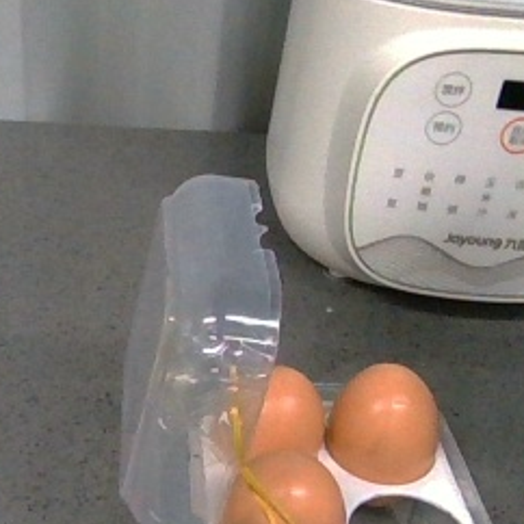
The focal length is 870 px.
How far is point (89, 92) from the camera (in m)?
0.691
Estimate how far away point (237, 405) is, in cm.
23.4
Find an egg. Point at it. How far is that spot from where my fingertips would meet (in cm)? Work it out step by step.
Where the fingertips would meet: pixel (215, 489), depth ≈ 10.2 cm
Egg: pixel (384, 423), depth ≈ 31.0 cm
Forward = object depth - fingertip depth = 31.0 - 10.2 = 20.8 cm
Right of the fingertips ≈ 7.9 cm
Down from the fingertips ≈ 2.0 cm
Straight-line distance = √(forward² + right² + down²) = √(20.8² + 7.9² + 2.0²) = 22.3 cm
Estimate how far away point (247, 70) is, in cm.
67.1
